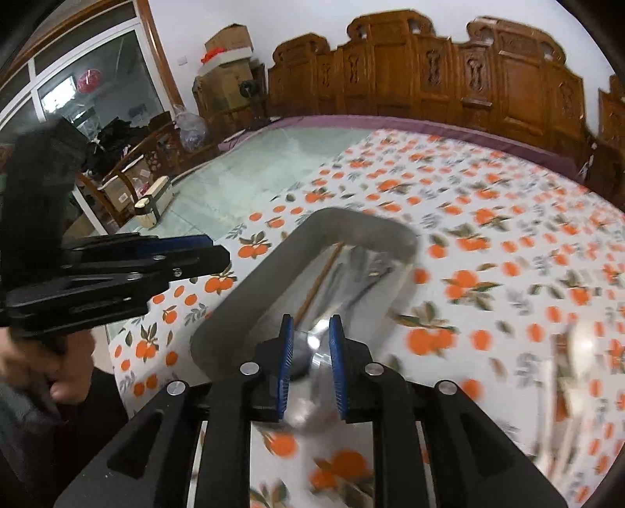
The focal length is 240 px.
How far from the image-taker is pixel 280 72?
1405 millimetres

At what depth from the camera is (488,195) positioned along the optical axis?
300 millimetres

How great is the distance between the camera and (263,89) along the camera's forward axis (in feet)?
5.17

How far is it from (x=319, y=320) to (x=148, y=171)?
1597 mm

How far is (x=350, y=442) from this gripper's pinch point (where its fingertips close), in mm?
104

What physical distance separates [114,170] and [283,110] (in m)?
1.30

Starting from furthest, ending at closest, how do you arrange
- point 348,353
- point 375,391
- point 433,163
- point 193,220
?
point 193,220, point 433,163, point 348,353, point 375,391

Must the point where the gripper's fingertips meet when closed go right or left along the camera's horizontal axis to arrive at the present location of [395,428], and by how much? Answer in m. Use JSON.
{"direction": "right", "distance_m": 0.023}

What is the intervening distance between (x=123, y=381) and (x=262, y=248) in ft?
0.90

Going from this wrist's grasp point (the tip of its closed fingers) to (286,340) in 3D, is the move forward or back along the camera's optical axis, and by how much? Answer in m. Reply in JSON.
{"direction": "back", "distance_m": 0.027}

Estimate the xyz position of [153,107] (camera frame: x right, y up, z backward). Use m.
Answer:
(-1.422, 1.414, -1.476)

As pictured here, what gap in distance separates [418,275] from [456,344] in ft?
0.28

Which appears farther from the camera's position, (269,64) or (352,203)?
(269,64)

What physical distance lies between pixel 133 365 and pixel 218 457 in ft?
0.97

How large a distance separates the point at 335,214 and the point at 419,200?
0.504ft

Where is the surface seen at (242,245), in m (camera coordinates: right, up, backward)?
(-0.101, 0.026, -0.344)

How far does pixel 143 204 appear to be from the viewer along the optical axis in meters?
0.46

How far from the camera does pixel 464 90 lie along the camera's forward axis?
29.06 inches

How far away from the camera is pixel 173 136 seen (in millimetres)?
1056

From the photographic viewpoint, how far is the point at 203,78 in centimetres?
136.6

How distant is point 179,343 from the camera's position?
0.24m

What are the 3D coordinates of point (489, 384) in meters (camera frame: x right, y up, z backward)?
(0.148, -0.100, -0.140)

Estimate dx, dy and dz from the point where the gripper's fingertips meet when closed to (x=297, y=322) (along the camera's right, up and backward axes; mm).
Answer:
(-14, -21, -101)

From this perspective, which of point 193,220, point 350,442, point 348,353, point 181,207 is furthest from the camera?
point 181,207

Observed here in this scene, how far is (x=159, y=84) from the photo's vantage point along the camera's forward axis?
4.483ft

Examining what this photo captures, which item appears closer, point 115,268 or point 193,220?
point 115,268

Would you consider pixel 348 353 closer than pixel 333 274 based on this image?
Yes
